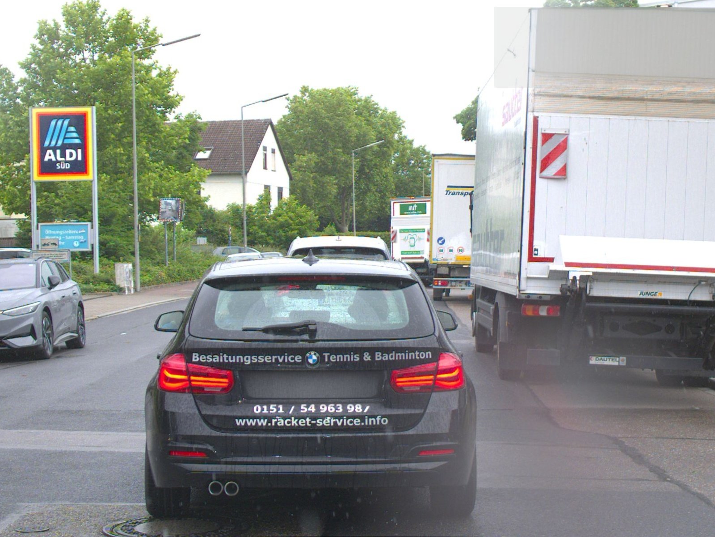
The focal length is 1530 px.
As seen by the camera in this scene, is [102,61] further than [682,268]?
Yes

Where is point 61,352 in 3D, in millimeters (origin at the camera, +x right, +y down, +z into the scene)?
(-4297, 1220, 22229)

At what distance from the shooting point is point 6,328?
70.8 feet

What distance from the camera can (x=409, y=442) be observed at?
290 inches

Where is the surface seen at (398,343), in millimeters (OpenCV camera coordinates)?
(199, 362, 7449)

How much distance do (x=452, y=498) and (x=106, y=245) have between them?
1779 inches

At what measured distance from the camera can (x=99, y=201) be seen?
5824 cm

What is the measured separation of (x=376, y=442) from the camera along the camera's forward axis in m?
7.38

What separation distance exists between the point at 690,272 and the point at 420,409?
303 inches

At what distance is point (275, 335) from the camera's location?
7.84m

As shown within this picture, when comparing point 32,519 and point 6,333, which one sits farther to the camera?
point 6,333

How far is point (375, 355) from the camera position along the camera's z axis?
7421mm

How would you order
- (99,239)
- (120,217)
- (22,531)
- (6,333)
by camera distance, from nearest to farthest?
(22,531)
(6,333)
(99,239)
(120,217)

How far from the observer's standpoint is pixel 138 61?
60622 millimetres

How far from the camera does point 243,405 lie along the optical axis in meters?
7.37

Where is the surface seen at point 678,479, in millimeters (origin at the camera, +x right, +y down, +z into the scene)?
(2168, 1415, 10380)

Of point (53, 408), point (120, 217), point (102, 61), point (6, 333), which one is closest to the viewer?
point (53, 408)

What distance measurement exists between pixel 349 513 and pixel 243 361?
1.23m

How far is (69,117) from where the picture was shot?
5157 centimetres

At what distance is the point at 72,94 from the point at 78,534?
5488 centimetres

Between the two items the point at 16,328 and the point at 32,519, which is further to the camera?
the point at 16,328

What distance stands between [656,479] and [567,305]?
8.07 metres

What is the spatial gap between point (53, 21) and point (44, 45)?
1.14m
